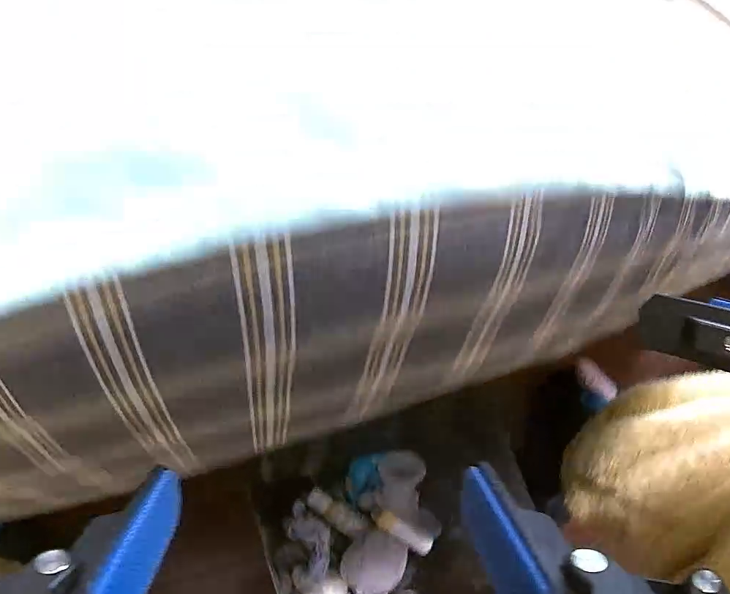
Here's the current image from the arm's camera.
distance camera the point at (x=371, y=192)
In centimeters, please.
10.4 centimeters
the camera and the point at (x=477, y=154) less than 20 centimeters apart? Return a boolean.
True
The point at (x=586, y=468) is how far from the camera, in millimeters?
400 millimeters
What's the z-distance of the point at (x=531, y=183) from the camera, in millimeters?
124 millimeters
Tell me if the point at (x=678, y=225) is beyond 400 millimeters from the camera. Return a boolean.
False
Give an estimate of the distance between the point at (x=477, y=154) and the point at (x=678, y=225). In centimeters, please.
14.3 centimeters
